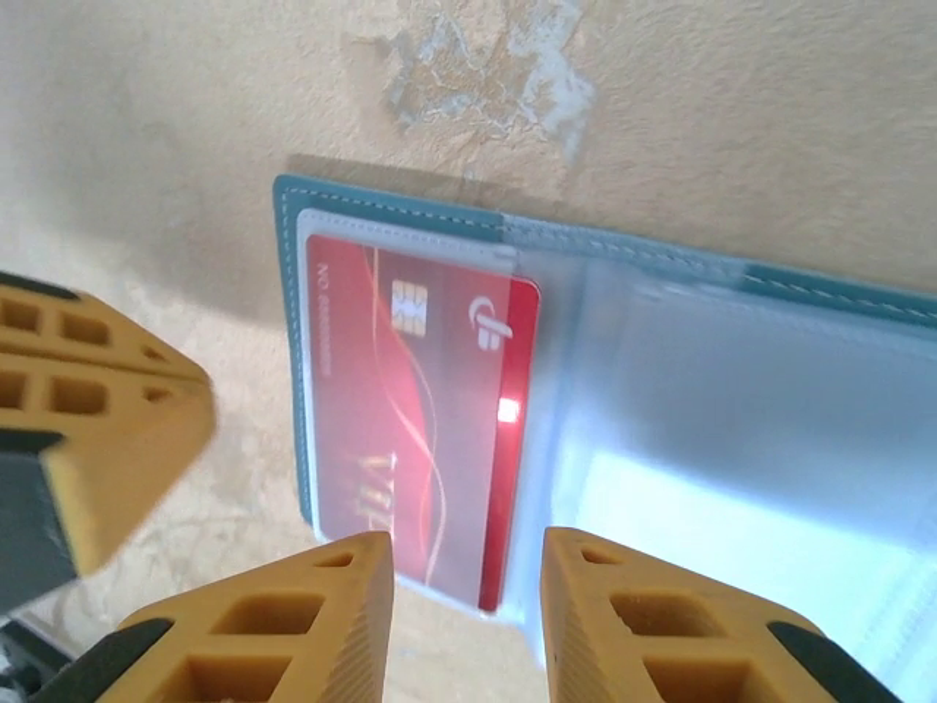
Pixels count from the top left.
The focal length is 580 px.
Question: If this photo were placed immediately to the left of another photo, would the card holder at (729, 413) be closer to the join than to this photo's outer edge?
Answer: yes

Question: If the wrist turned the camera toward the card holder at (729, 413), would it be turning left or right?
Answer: right

